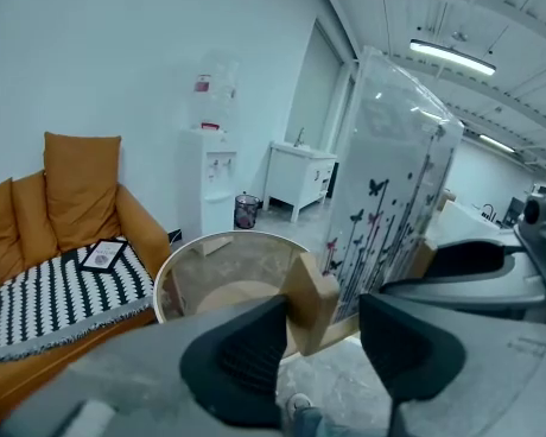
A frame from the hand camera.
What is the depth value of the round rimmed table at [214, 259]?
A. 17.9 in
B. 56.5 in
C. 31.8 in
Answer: C.
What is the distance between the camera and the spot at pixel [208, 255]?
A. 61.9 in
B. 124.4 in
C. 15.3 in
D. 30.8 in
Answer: D.
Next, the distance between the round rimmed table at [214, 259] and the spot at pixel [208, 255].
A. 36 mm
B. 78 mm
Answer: A.
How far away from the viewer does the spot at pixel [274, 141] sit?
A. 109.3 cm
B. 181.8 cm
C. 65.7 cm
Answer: B.
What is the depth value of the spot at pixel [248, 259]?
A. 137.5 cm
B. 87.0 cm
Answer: B.
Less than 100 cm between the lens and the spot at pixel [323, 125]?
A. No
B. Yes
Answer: A.
